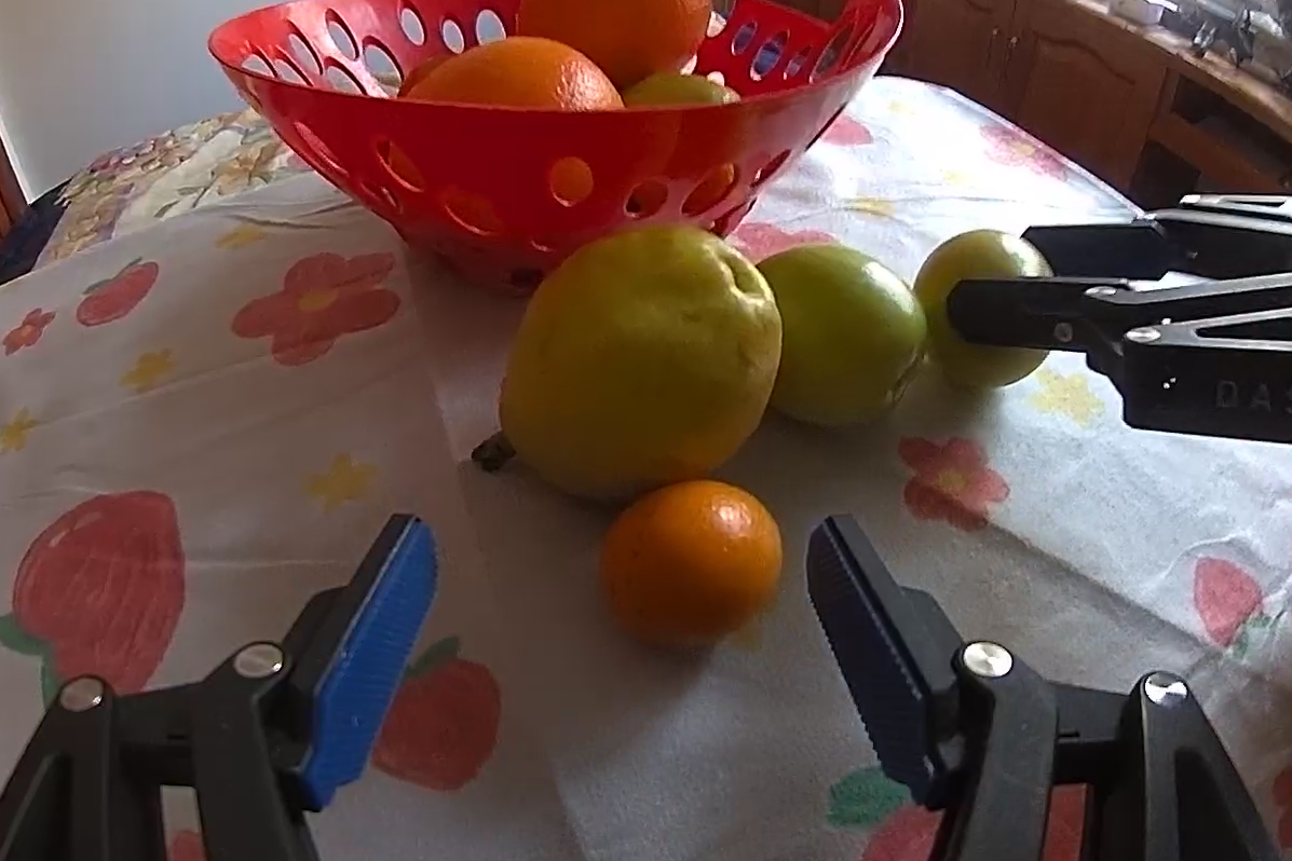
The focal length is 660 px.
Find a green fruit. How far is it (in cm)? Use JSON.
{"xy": [842, 336], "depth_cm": 15.4}
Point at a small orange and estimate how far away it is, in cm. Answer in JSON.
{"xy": [691, 562], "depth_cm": 12.0}
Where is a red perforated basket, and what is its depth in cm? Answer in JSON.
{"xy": [524, 179], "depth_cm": 14.8}
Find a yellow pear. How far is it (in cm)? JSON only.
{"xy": [642, 363], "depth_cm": 12.6}
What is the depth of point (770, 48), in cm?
27.1
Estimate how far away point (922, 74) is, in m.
1.438
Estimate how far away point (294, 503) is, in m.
0.166
